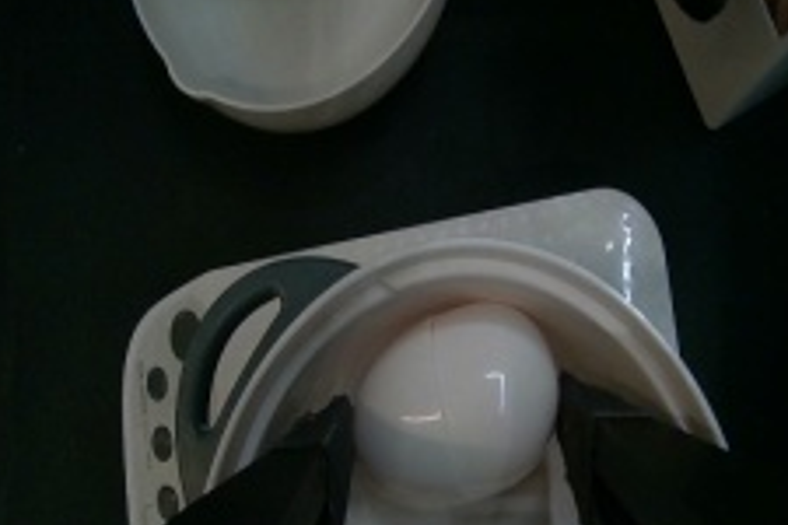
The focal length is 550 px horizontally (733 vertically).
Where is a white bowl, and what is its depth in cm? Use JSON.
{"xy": [288, 1], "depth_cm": 20.2}
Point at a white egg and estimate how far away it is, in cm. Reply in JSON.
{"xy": [453, 421], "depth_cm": 12.2}
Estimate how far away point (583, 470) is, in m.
0.12
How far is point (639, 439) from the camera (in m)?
0.11
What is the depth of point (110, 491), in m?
0.19
